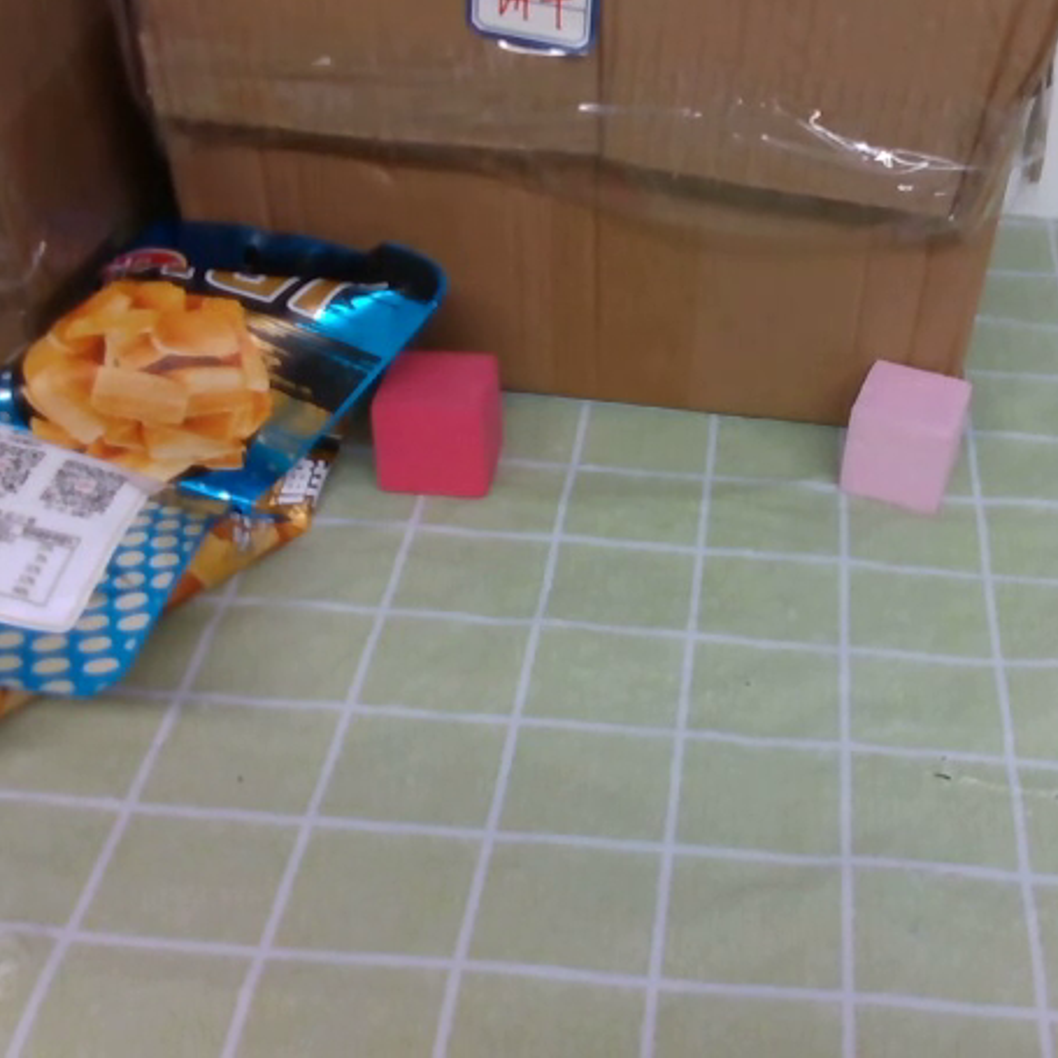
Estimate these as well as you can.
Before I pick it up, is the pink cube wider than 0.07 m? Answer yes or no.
No.
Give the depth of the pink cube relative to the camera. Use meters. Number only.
0.516
